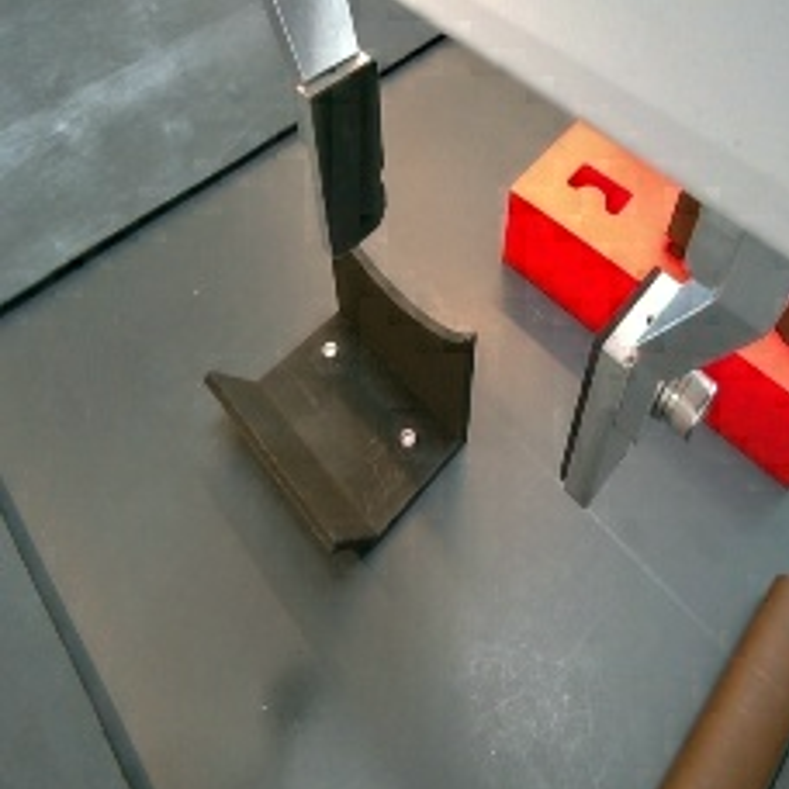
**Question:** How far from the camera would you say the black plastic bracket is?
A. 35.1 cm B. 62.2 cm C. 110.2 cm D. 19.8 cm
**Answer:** A

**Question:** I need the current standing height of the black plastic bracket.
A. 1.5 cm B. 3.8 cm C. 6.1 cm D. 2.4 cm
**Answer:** C

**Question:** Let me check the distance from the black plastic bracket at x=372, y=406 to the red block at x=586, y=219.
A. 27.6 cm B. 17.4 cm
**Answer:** B

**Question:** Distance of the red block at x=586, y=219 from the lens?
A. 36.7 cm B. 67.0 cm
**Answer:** A

